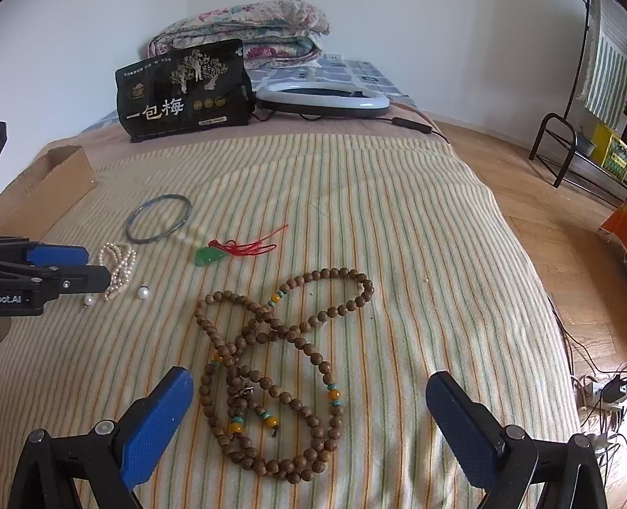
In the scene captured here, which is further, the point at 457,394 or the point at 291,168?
the point at 291,168

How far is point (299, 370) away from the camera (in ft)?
0.479

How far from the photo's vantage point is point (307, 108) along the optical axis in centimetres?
40.6

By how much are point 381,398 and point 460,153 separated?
1.396 meters

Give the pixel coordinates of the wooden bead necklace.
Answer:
[277,359]

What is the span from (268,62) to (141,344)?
1.168m

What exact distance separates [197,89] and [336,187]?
0.304m

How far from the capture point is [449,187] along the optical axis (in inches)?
10.99

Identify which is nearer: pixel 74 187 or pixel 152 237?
pixel 152 237

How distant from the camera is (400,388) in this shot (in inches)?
5.43

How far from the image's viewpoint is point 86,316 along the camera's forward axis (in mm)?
163

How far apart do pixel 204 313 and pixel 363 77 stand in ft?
3.365

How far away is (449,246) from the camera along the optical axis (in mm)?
221

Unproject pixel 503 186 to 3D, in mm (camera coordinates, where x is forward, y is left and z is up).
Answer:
(1008, -826, 325)

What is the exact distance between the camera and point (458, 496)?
93 millimetres

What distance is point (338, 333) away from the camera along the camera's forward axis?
163mm

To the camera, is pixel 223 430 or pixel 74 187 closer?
pixel 223 430

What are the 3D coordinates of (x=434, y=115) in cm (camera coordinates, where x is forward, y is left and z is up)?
(150.0, -75.5, 89.2)
